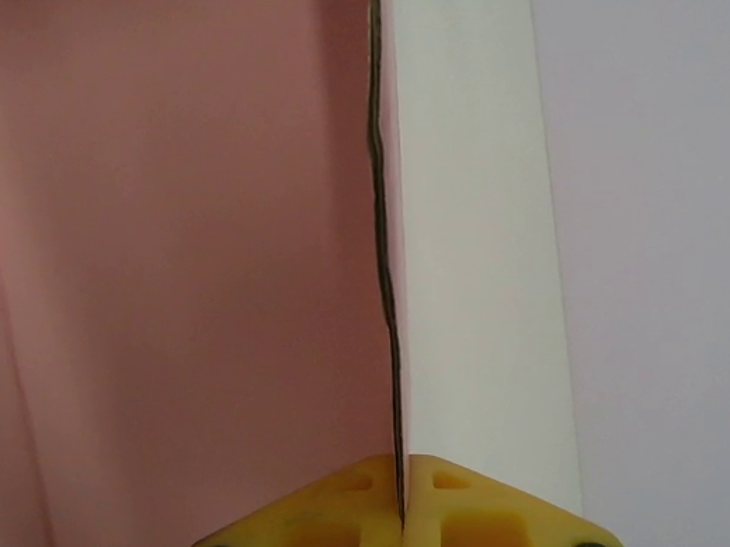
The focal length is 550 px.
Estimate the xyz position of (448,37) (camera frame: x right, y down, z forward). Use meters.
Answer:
(0.047, -0.134, 0.308)

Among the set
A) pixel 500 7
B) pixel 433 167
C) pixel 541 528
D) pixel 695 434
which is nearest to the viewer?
pixel 541 528

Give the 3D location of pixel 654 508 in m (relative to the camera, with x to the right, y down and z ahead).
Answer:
(0.261, 0.212, 0.476)

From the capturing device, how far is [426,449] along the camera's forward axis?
0.992 feet

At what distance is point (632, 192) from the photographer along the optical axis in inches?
16.09

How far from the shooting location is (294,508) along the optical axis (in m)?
0.074

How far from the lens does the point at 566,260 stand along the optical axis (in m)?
0.451

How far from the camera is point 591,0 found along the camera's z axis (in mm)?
385

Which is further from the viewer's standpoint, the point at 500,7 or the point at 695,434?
the point at 695,434

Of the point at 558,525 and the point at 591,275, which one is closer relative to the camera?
the point at 558,525

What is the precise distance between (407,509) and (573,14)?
1.372ft

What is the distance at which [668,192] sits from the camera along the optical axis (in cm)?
39.4

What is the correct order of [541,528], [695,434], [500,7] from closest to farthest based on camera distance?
[541,528], [500,7], [695,434]

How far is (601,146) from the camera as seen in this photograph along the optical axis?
1.347ft

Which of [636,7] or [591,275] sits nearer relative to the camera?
[636,7]

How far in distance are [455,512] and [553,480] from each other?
0.441 m

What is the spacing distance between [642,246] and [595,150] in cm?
8.3

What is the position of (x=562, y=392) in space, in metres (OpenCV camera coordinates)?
(0.173, 0.104, 0.470)

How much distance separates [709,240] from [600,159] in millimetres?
100

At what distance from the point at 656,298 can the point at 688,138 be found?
0.408 feet

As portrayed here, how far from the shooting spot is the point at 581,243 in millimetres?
440

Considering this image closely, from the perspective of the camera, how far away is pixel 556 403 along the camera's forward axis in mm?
462

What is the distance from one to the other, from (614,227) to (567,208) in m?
0.039
